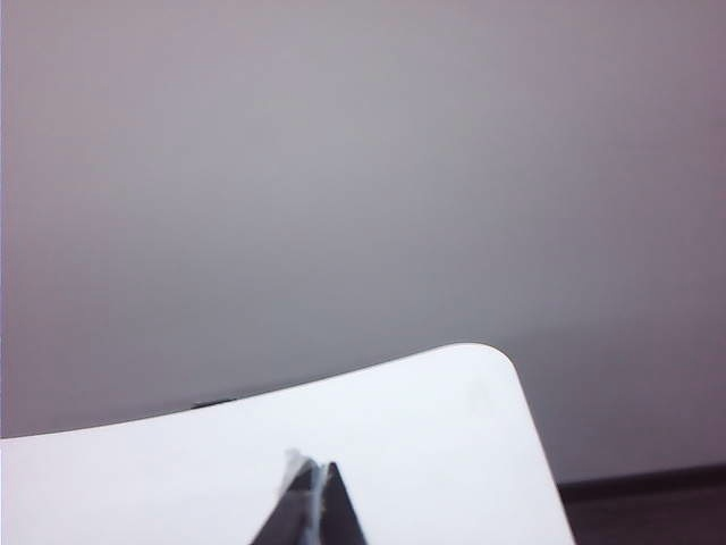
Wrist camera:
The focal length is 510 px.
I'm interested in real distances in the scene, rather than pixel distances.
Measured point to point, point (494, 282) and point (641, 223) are 0.225m apart.
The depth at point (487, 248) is 0.783m.
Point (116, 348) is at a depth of 0.911m.
